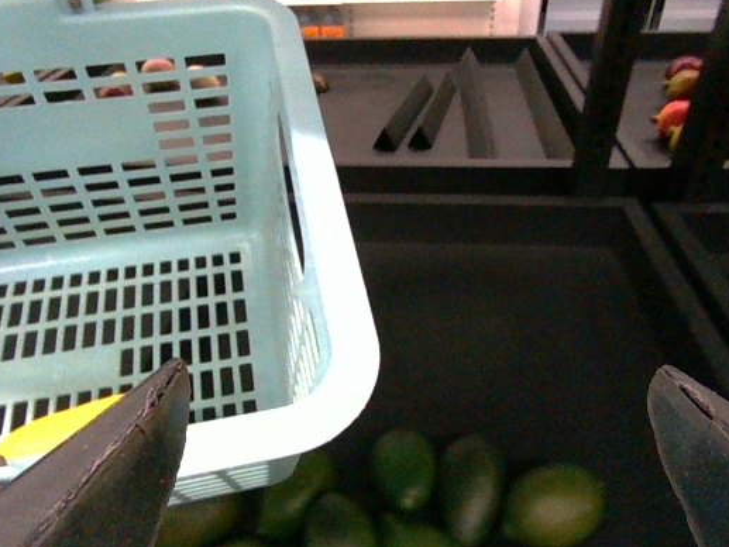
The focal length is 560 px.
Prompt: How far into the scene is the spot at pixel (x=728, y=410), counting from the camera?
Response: Roughly 8.4cm

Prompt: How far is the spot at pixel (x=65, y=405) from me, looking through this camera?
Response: Roughly 38.6cm

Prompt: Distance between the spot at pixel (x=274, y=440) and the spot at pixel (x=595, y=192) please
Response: Roughly 75.0cm

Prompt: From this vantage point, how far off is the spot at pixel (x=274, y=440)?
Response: Roughly 18.0cm

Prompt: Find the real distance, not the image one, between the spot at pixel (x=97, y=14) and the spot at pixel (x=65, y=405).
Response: Roughly 25.4cm

